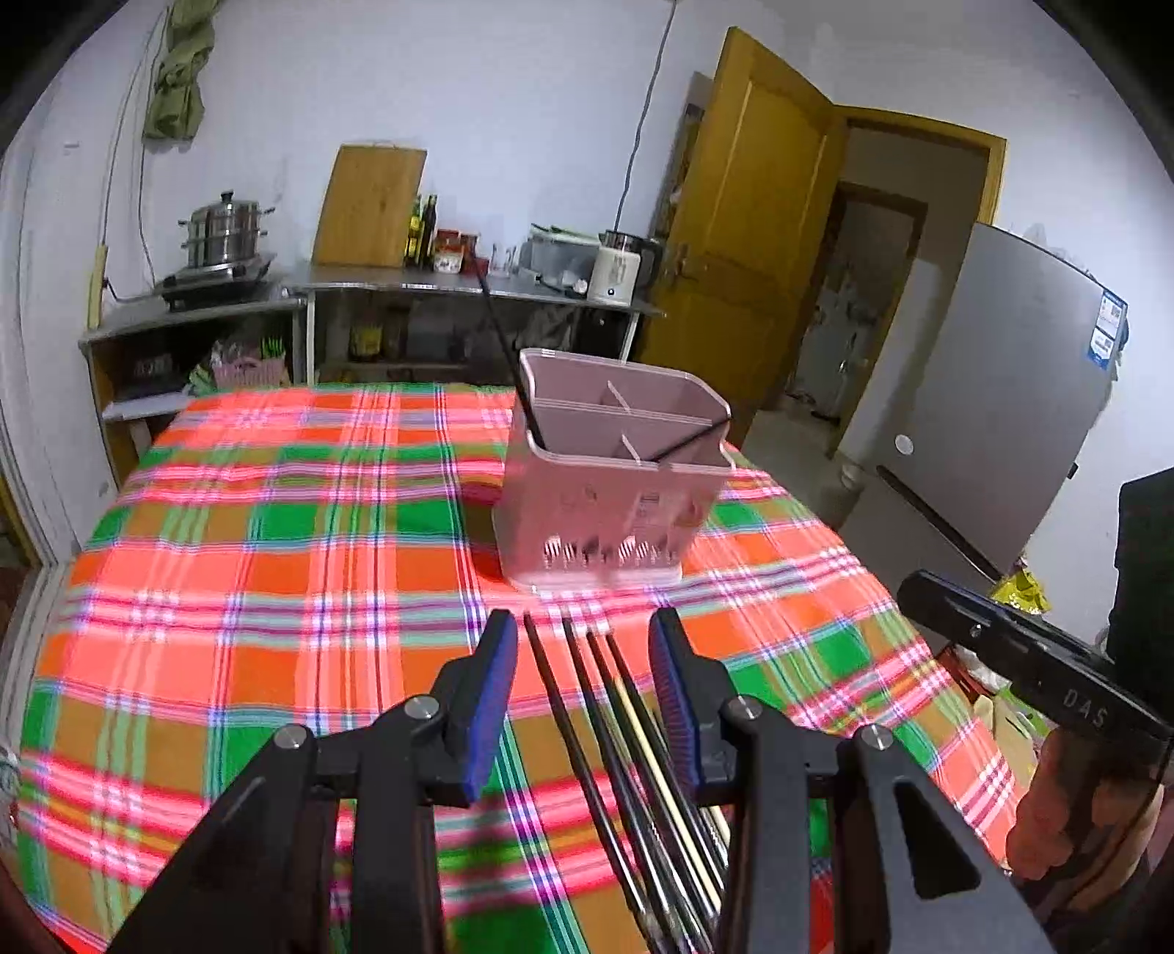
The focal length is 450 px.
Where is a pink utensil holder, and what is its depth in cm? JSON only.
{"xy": [617, 478], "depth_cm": 27.4}
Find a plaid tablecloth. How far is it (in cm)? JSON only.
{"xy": [294, 588], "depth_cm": 25.2}
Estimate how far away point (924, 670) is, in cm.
31.2
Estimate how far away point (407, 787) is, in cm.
5.6
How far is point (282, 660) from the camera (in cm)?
20.9
